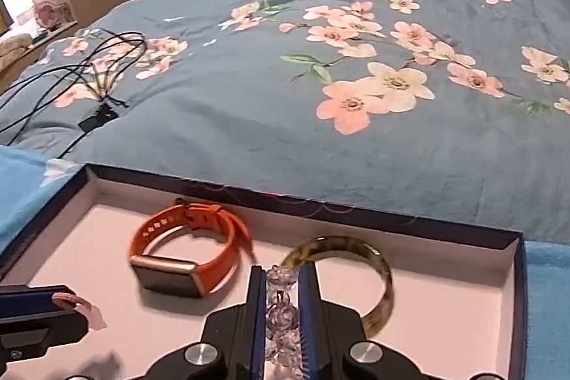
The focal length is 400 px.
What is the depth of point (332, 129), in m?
0.416
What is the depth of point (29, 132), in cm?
65.9
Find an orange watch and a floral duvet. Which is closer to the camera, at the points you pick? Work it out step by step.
Orange watch: pixel (173, 276), depth ≈ 20.3 cm
Floral duvet: pixel (459, 67), depth ≈ 50.7 cm
Depths: 20.3 < 50.7
Answer: orange watch
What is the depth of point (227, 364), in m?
0.080
